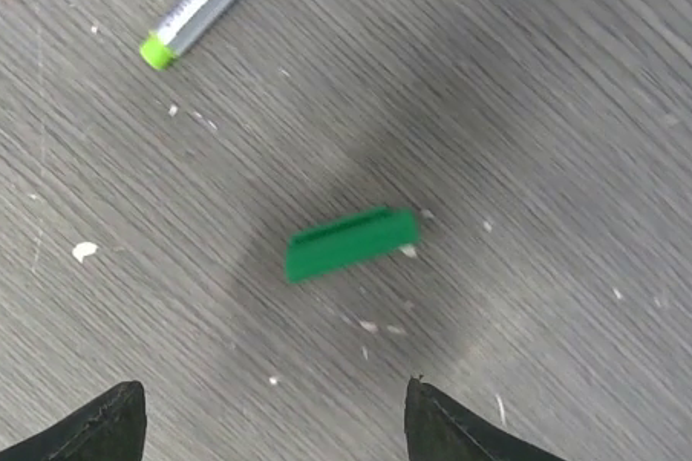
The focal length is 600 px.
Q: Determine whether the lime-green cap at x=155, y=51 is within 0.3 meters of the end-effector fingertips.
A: yes
